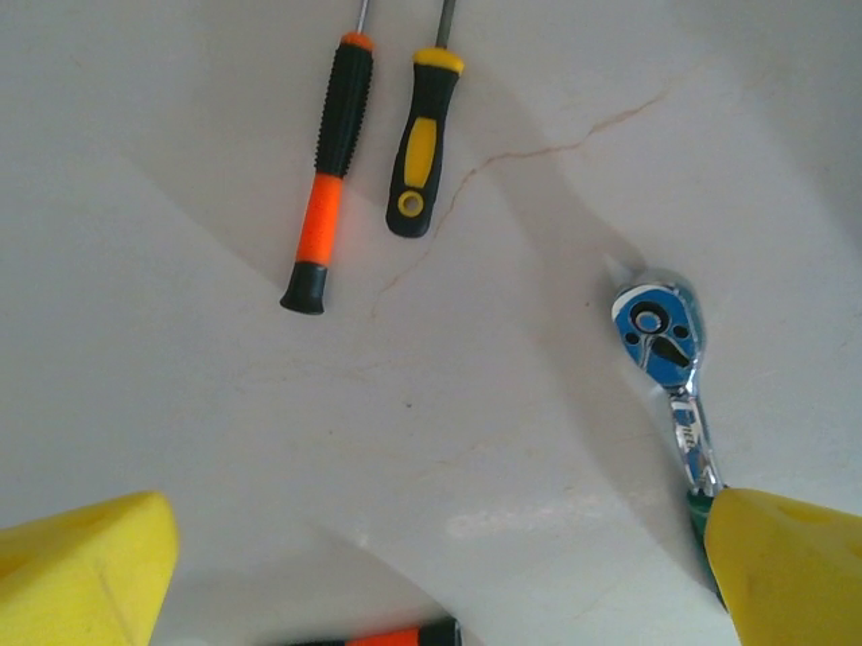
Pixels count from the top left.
how far should the hand go to the side and up or down to be in front of the orange-and-black-handled screwdriver at [354, 61]
In cm, please. A rough figure will do. Write numbers in words.
Left by three centimetres, up by seven centimetres.
Determine the vertical component, in the gripper camera image, of the black-and-yellow screwdriver at [438, 70]'s offset from the gripper's pointing line. In cm, please. A rough figure will do. Write numbers in words.
Up by seven centimetres.
Depth of the black-and-yellow screwdriver at [438, 70] from the viewer? In cm, please. A rough figure will do. Write numbers in words.
Seventeen centimetres.
